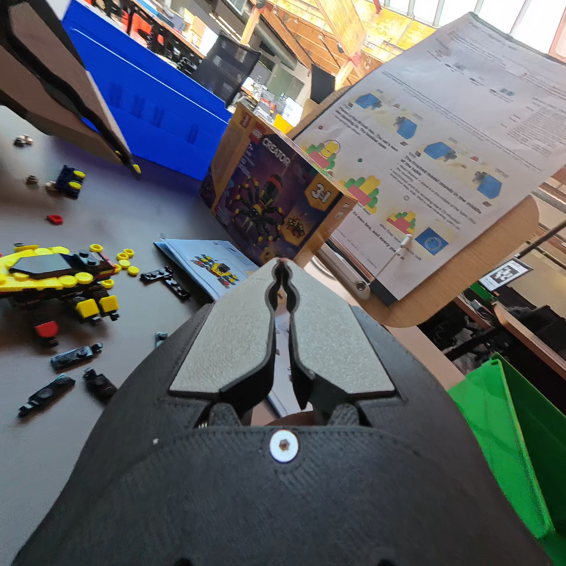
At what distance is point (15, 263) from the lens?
0.124m

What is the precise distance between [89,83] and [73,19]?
0.304 meters

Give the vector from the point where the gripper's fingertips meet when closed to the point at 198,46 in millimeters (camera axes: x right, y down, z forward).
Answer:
(-1544, -4317, 4189)

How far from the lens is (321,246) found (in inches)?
11.85

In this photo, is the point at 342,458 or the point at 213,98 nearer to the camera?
the point at 342,458

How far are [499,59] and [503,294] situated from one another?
3930mm

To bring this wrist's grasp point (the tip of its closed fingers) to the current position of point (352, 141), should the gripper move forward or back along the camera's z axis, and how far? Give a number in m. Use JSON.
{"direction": "forward", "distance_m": 0.198}

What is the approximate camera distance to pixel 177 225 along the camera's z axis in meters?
0.283

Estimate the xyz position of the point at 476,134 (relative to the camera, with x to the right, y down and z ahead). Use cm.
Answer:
(25.8, -19.7, 31.6)

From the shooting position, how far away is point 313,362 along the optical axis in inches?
2.86

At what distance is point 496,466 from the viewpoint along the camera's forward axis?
160 mm

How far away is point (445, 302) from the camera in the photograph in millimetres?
280

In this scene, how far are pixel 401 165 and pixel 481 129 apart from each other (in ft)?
0.369

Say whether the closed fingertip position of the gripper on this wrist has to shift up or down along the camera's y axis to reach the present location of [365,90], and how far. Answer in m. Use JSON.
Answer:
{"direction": "up", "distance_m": 0.280}

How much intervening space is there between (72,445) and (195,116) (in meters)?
0.375

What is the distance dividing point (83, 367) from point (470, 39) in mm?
653

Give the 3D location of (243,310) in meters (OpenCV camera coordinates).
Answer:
(-0.015, 0.011, 0.093)

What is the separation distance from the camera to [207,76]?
1.398 metres

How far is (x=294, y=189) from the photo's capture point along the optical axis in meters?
0.266

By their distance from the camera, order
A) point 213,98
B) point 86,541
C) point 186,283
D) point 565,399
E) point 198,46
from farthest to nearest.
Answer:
point 198,46
point 565,399
point 213,98
point 186,283
point 86,541

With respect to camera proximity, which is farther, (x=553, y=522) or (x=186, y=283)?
(x=553, y=522)

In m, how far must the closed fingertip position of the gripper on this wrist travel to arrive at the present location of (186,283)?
0.118

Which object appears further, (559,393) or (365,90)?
(559,393)

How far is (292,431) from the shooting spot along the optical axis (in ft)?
0.171

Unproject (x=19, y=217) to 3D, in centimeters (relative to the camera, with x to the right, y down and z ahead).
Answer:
(-19.5, -4.8, 17.6)

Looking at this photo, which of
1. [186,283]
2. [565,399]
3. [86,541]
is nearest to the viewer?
[86,541]

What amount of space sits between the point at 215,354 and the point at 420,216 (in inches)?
12.68
